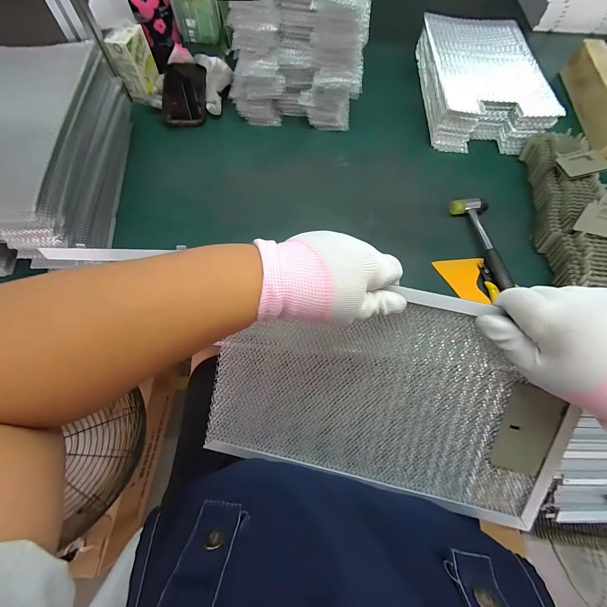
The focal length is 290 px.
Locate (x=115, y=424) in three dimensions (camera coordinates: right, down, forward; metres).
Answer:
(-0.427, 0.275, 0.664)

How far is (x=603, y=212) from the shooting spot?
1.392ft

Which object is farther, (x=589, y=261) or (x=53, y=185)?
(x=589, y=261)

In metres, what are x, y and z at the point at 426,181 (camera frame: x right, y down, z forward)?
(0.230, -0.229, 0.550)

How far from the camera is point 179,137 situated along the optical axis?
1.807ft

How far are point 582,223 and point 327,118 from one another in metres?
0.454

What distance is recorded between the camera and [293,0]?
44.2 centimetres

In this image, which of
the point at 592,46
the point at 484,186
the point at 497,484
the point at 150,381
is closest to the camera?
the point at 497,484

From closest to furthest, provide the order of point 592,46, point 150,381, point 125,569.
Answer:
point 125,569 → point 592,46 → point 150,381

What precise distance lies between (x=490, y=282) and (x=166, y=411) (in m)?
1.024

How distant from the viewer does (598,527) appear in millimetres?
579

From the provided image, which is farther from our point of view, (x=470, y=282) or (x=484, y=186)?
(x=484, y=186)

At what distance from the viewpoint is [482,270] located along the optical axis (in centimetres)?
46.6

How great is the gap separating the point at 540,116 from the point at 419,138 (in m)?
0.201

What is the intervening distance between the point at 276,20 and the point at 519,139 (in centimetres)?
47.8

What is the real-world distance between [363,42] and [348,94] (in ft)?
0.232

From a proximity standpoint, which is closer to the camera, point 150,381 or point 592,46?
point 592,46

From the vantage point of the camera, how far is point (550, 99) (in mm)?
532

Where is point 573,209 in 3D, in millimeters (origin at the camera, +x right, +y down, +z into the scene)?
(418, -146, 454)

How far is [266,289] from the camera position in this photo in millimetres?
191

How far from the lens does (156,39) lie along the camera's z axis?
0.573 m

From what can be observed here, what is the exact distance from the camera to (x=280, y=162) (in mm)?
569

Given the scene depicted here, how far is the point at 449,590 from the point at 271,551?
109 mm
